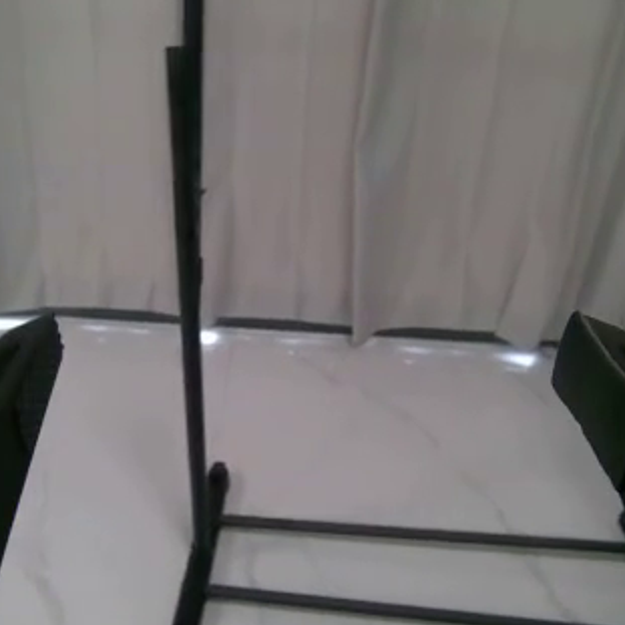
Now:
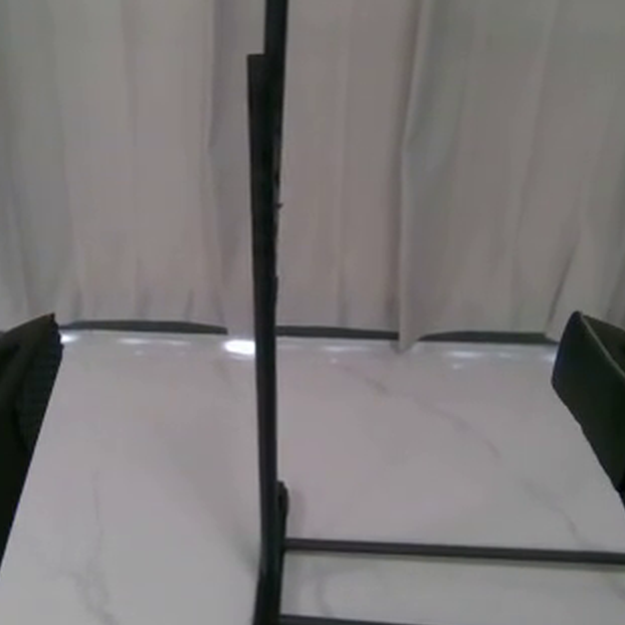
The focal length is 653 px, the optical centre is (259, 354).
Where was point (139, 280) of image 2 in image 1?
[103, 269]
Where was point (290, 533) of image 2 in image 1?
[227, 510]
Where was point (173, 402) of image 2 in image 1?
[128, 387]
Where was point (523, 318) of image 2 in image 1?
[474, 317]
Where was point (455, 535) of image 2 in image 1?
[385, 517]
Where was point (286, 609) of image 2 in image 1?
[215, 580]
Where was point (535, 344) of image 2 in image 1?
[485, 343]
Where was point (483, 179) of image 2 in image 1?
[435, 181]
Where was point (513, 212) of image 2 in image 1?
[464, 213]
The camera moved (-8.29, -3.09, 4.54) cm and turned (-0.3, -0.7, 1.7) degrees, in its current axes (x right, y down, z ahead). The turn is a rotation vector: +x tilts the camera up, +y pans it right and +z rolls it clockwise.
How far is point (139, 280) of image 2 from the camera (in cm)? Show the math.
Same point in image 1: (103, 269)
Lens distortion: small
Without the rotation = (103, 269) rotated by (0.3, 0.7, -1.7) degrees = (109, 270)
Disparity in x = 109 − 139 = -30 px
Pixels from centre = 109 − 259 = -150 px
Depth = (focal length × move right − pixels from centre × move ahead) / disparity = (653 × (-8.29) − (-150) × 4.54) / (-30) = (-5413.37 − (-681)) / (-30) = -4732.37 / (-30) = 157.7 cm
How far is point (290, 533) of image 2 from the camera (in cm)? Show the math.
Same point in image 1: (227, 510)
Lens distortion: small
Without the rotation = (227, 510) rotated by (0.3, 0.7, -1.7) degrees = (240, 507)
Disparity in x = 240 − 290 = -50 px
Pixels from centre = 240 − 259 = -19 px
Depth = (focal length × move right − pixels from centre × move ahead) / disparity = (653 × (-8.29) − (-19) × 4.54) / (-50) = (-5413.37 − (-86.26)) / (-50) = -5327.11 / (-50) = 106.5 cm
